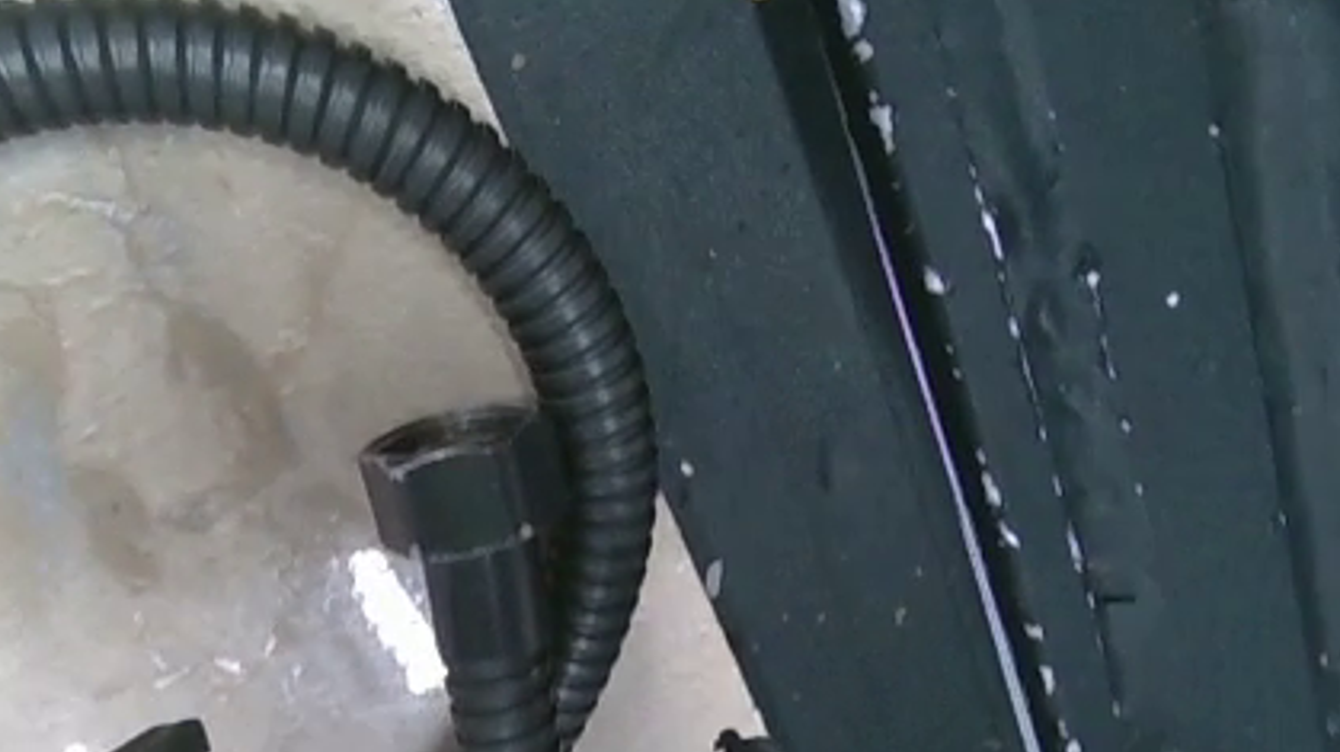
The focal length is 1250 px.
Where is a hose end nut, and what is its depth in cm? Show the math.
Position in the image: (468, 481)
Edge pixels: (371, 502), (562, 464)
Apparent size = √((562 - 371)² + (502 - 464)²) = 195 px
Real size ≈ 2.4 cm
Distance = focal length × real size / apparent size = 1250 × 2.4 / 195 = 15.4 cm
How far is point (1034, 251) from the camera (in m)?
0.157
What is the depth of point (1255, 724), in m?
0.194
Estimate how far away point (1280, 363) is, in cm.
16.7
